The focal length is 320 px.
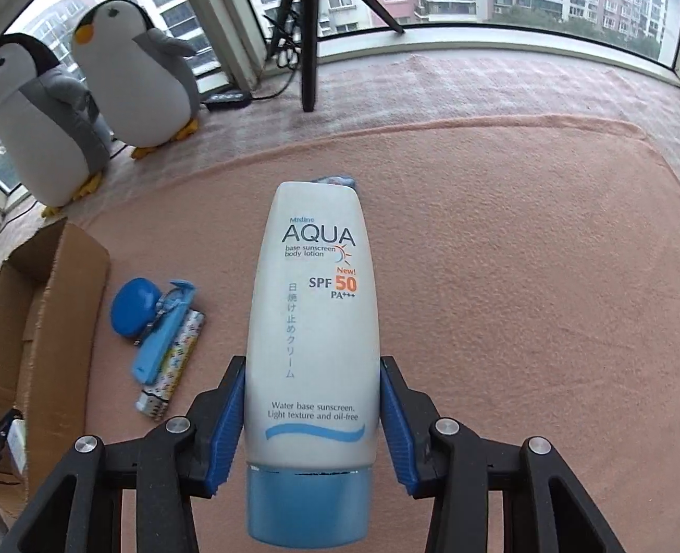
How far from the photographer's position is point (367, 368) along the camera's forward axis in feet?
0.341

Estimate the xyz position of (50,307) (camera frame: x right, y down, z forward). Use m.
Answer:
(-0.216, 0.022, 0.168)

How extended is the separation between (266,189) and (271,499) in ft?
0.753

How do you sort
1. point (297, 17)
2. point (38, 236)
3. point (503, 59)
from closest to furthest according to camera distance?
point (38, 236), point (297, 17), point (503, 59)

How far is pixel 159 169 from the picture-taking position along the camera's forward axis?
316mm

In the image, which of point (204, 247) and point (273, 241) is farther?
point (204, 247)

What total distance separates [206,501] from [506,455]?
6.84 inches

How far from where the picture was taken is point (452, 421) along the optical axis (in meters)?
0.078

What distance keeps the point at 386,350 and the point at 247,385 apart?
0.098 m

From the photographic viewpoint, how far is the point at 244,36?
305 millimetres

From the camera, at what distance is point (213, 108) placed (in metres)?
0.357

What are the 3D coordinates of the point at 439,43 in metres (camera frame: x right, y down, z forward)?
(0.141, -0.310, 0.333)

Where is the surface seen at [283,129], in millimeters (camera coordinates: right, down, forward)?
(-55, -149, 299)

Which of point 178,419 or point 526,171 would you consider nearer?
point 178,419

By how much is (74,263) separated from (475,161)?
0.343m

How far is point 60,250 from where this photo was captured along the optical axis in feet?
0.611

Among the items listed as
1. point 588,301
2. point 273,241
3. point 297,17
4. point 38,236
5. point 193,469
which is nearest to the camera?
point 193,469

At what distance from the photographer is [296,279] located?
11.2 centimetres

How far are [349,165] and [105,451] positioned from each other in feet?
0.815

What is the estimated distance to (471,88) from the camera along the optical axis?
0.289m

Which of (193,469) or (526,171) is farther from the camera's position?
(526,171)

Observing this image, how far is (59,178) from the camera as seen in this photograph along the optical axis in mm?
304

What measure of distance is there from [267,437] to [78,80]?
46.9 cm
